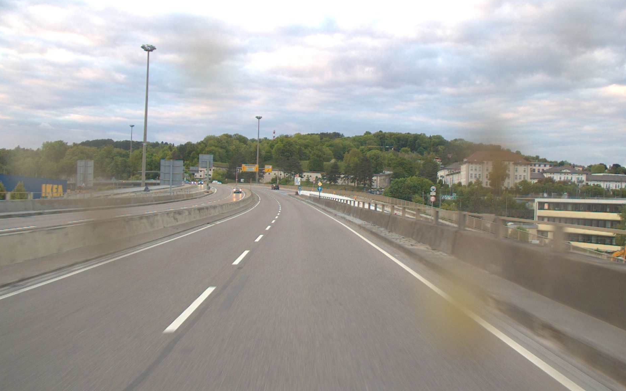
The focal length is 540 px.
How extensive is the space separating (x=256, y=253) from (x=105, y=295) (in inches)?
241

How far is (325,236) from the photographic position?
2040 cm

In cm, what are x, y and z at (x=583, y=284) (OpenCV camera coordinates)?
(336, 105, 666)

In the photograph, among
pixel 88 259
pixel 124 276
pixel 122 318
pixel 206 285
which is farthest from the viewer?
pixel 88 259

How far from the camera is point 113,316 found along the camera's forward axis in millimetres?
6741

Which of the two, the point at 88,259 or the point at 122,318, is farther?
the point at 88,259

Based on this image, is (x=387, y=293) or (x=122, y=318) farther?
(x=387, y=293)

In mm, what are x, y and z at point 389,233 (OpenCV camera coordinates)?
(2765, 1292, 19431)

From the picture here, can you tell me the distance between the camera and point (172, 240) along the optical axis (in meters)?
17.9

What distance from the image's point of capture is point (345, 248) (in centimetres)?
1570

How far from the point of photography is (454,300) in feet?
26.3

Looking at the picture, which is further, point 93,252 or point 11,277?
point 93,252

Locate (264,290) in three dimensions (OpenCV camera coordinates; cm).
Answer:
(-78, 146, 873)

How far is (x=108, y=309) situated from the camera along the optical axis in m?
7.11

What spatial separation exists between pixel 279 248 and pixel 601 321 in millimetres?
10523

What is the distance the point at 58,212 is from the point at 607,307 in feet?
104

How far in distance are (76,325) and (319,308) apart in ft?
9.93

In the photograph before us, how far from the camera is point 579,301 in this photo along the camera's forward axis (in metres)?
6.66

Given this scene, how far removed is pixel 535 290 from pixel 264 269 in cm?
538

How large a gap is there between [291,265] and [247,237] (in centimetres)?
810

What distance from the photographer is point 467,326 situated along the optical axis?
254 inches

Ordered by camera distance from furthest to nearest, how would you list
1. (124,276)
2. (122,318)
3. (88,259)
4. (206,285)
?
(88,259) → (124,276) → (206,285) → (122,318)

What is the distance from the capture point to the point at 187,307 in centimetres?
743
